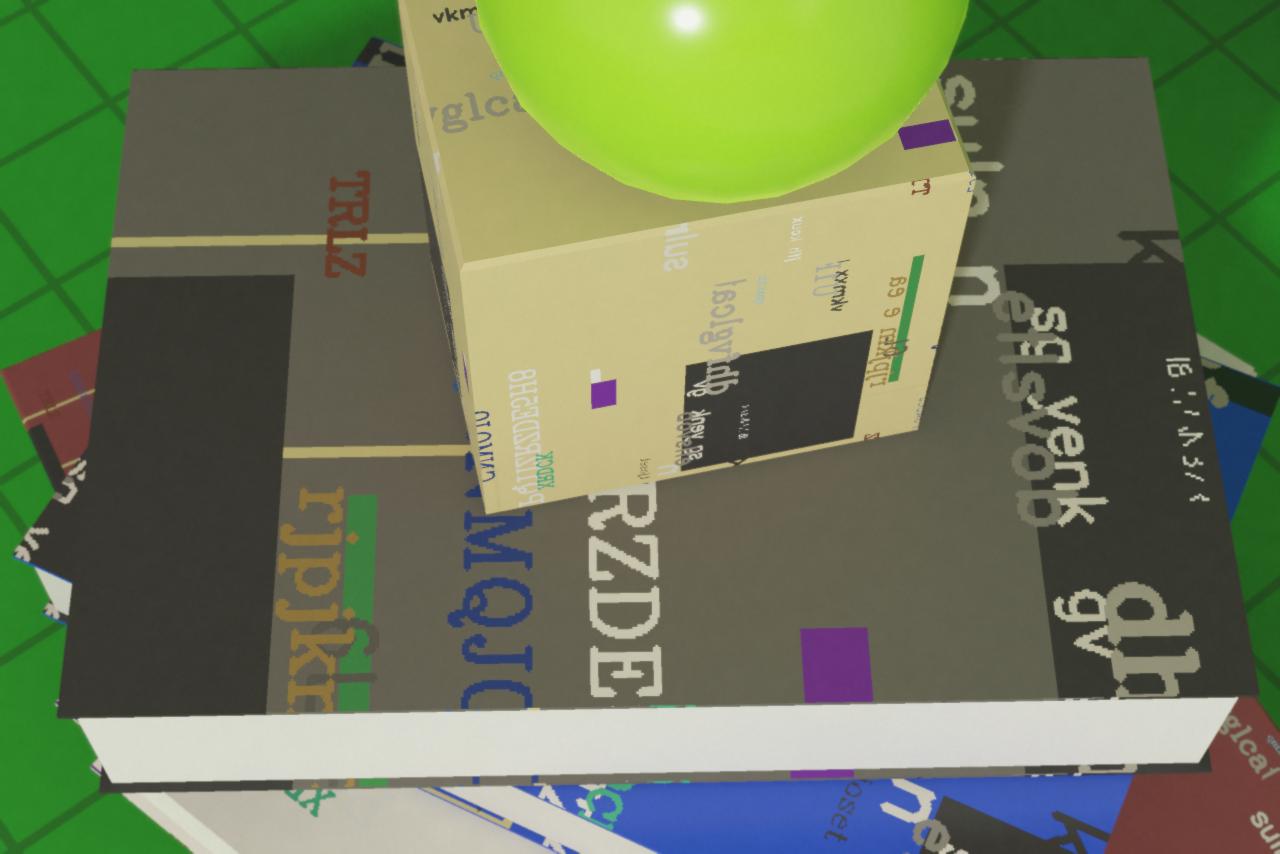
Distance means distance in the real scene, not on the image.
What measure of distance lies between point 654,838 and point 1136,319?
0.116 meters

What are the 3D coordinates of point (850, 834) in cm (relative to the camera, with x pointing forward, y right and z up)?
(35.6, 3.4, -6.5)

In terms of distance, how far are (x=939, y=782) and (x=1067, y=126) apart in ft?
0.382

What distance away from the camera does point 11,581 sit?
52.2 centimetres

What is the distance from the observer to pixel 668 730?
0.344 metres

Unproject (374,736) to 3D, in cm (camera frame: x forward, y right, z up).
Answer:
(34.4, -4.1, -4.8)

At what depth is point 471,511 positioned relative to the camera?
34.8 cm

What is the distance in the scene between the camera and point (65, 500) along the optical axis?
38.5cm

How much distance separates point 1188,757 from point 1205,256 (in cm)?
24.0

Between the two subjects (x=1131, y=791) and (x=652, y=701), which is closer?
(x=652, y=701)

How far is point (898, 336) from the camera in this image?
0.328 m

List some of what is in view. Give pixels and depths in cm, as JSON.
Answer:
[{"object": "book", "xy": [654, 611], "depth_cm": 34.0}]

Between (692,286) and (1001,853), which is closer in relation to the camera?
(692,286)

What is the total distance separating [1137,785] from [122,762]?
18.9 cm

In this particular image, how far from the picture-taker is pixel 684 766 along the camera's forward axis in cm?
35.8

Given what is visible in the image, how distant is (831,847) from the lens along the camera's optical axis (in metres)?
0.355

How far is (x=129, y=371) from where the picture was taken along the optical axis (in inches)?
14.19
